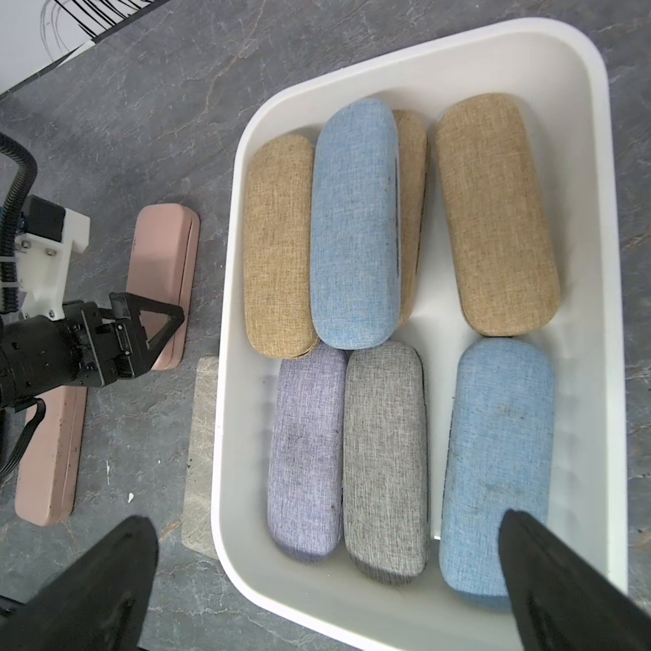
fingertips to the right of the blue case at column 354, row 247?
1. Yes
2. No
2

Toward which side of the frame must the grey fabric case at column 387, row 435 be moved to get to the white bin at column 535, row 59? Select left or right.
1. left
2. right
2

Please state how far the lilac fabric case at column 303, row 500 has to travel left/right, up/down and forward/back, in directions relative to the camera, to get to the grey fabric case at column 387, row 435.
1. 5.9 cm left, 5.1 cm up, 2.0 cm back
2. 5.9 cm right, 5.1 cm down, 2.0 cm back
3. 5.9 cm left, 5.1 cm down, 2.0 cm back
4. 5.9 cm right, 5.1 cm up, 2.0 cm back
4

To be placed on the lilac fabric case at column 303, row 500, does the white bin at column 535, row 59 have to go down or up in the frame?
1. down
2. up
1

With respect to the image's vertical axis, is the white bin at column 535, row 59 displaced down or up from the blue case at column 354, row 247?
1. up
2. down
1

